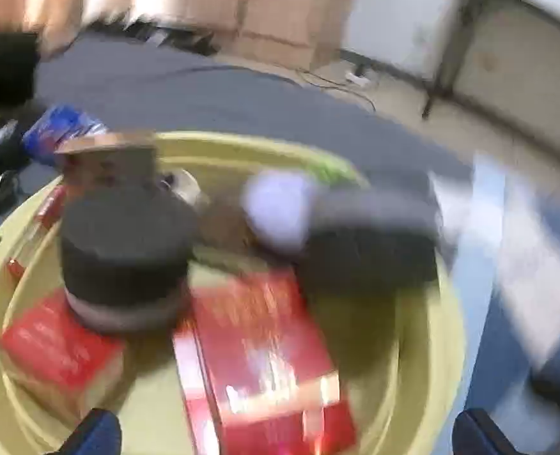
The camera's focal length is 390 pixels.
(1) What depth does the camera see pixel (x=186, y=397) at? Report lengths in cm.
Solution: 16.1 centimetres.
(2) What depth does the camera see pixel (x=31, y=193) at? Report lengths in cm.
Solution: 28.1 centimetres.
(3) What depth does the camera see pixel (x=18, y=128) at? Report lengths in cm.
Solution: 28.7 centimetres.
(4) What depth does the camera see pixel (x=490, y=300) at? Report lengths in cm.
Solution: 25.8 centimetres.
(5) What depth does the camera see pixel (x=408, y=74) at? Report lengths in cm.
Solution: 195.5 centimetres.
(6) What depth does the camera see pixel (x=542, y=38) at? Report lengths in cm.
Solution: 146.6 centimetres.
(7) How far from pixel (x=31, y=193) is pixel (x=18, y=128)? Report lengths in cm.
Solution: 6.6 centimetres.
